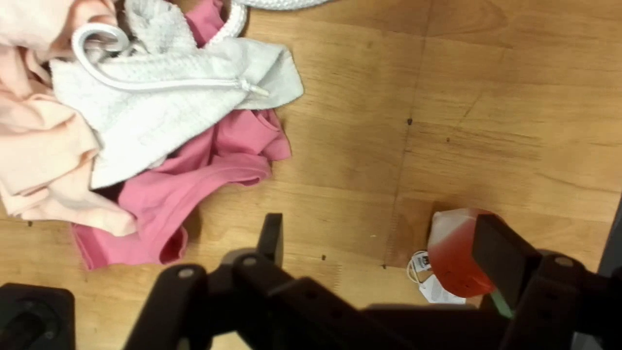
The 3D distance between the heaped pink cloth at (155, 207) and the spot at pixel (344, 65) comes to 0.21 m.
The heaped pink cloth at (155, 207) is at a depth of 0.28 m.
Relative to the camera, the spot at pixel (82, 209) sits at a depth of 0.31 m.
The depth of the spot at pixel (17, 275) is 0.37 m.
